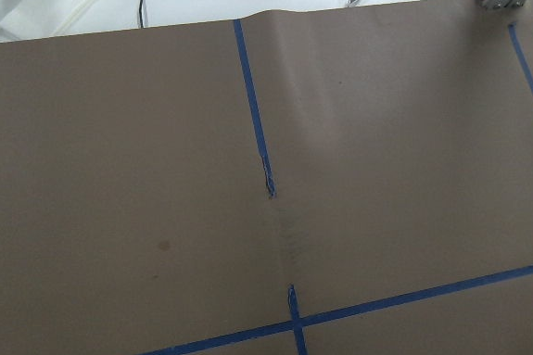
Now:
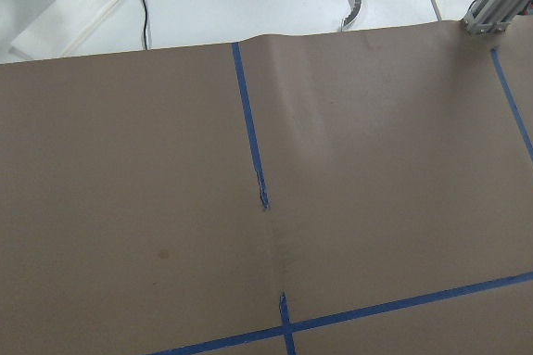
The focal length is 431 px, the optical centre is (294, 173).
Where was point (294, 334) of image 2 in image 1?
[304, 328]
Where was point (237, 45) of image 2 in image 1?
[239, 22]
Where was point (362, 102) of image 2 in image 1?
[373, 82]
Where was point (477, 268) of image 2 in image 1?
[497, 257]
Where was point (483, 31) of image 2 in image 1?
[500, 5]
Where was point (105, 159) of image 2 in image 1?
[100, 145]
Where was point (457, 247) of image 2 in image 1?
[475, 235]
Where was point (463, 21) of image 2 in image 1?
out of view
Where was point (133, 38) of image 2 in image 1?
[129, 16]
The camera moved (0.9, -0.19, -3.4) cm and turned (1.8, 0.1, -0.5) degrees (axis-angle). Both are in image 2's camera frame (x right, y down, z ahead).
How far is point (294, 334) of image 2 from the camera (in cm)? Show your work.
Match in image 1: (304, 328)
Lens distortion: small
With the camera's turn undone = (304, 328) rotated by (-1.8, -0.1, 0.5) degrees = (302, 344)
Parallax in y = 344 - 334 = 10 px
Pixels from centre = 344 - 173 = 171 px
Depth = (focal length * move down - pixels from centre * move ahead) / parallax = (431 * (-0.19) - 171 * (-3.4)) / 10 = (-81.89 - (-581.4)) / 10 = 499.51 / 10 = 50.0 cm
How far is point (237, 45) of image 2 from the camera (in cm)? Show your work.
Match in image 1: (239, 22)
Lens distortion: small
With the camera's turn undone = (239, 22) rotated by (-1.8, -0.1, 0.5) degrees = (240, 37)
Parallax in y = 37 - 45 = -8 px, too small to triangulate
Depth by eye ≈ 62.7 cm
